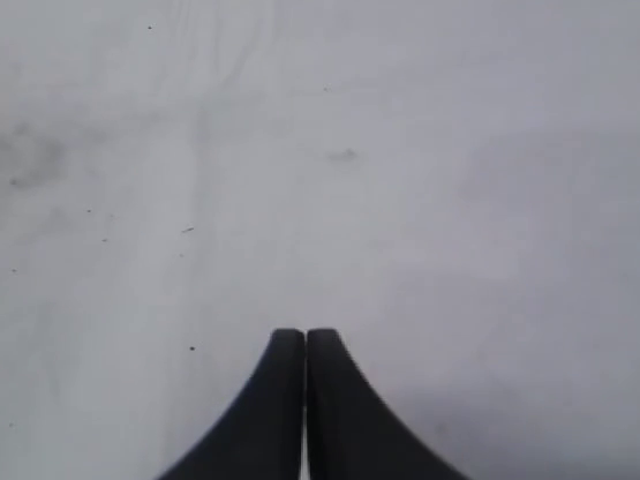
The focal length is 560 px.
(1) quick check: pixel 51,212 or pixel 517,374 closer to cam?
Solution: Pixel 517,374.
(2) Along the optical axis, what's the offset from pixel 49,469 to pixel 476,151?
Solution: About 3.5 cm.
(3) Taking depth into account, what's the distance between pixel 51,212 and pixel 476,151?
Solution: About 16.8 cm.
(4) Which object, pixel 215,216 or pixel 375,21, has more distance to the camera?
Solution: Pixel 375,21.
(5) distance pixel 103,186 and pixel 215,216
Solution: About 5.3 cm.
